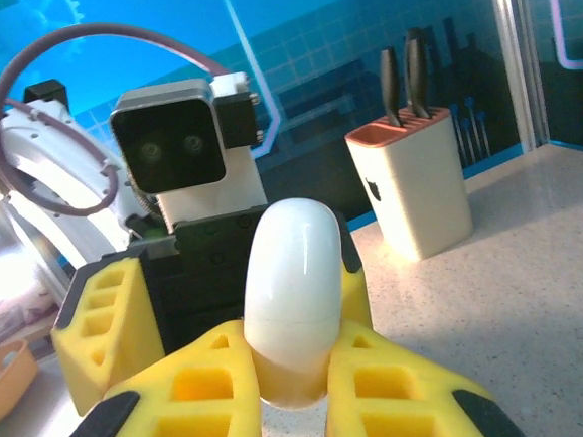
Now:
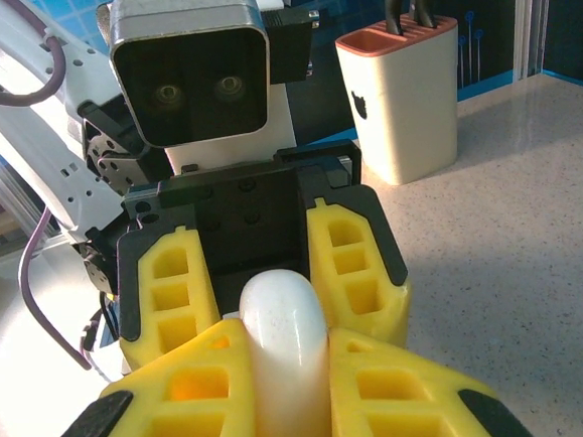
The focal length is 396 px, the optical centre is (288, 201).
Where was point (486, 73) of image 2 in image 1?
[496, 148]
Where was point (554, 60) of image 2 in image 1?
[558, 131]
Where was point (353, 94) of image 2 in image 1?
[367, 180]
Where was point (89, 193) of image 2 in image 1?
hidden
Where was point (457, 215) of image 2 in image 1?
[478, 285]
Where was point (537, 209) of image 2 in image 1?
[556, 274]
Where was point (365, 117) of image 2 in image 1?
[379, 199]
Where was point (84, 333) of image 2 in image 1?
hidden
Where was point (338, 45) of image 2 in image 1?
[348, 140]
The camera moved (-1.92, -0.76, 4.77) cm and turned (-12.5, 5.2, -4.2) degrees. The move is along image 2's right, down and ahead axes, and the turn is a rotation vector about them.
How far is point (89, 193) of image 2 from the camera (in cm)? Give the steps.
Same point in image 1: hidden, so can't triangulate
Depth by eye ≈ 40.1 cm
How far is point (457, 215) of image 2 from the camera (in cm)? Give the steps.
Same point in image 1: (478, 285)
Lens distortion: small
Without the rotation = (478, 285) rotated by (12.5, -5.2, 4.2) degrees = (428, 207)
Shift in x = 428 − 457 = -29 px
Pixels from centre = 428 − 288 = 140 px
Depth = (focal length × move right − pixels from centre × move ahead) ÷ shift = (396 × (-1.92) − 140 × 4.77) ÷ (-29) = (-760.32 − 667.8) ÷ (-29) = -1428.12 ÷ (-29) = 49.2 cm
